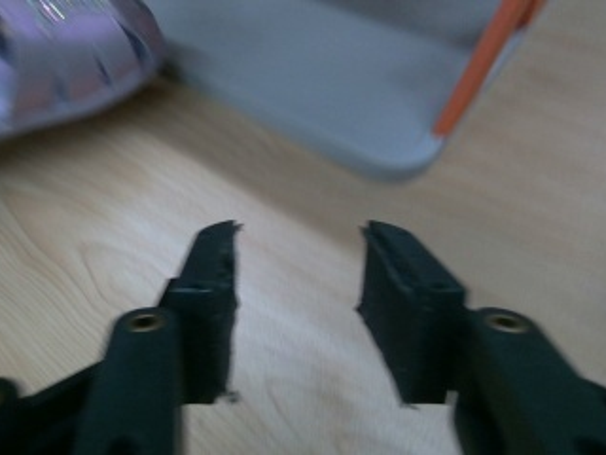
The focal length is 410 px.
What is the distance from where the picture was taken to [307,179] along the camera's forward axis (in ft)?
0.64

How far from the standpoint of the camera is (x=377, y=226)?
101 mm

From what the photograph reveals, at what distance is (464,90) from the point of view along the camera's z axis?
185mm

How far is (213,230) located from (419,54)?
0.618 ft

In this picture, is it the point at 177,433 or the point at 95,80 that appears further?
the point at 95,80

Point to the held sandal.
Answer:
(8, 65)

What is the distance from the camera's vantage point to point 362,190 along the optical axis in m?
0.19

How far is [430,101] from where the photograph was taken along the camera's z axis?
21.2cm

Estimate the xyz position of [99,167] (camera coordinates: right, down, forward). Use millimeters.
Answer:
(-101, -29, 194)

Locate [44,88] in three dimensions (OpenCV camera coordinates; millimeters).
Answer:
(-115, -62, 172)

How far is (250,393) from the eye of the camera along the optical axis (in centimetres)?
13.9

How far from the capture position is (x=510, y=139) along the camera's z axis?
8.38 inches

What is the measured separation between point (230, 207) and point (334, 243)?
49 mm

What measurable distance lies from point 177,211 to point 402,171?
10.3cm

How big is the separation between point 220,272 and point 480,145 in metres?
0.17

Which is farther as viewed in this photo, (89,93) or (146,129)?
(146,129)

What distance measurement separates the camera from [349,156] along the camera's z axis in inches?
7.64
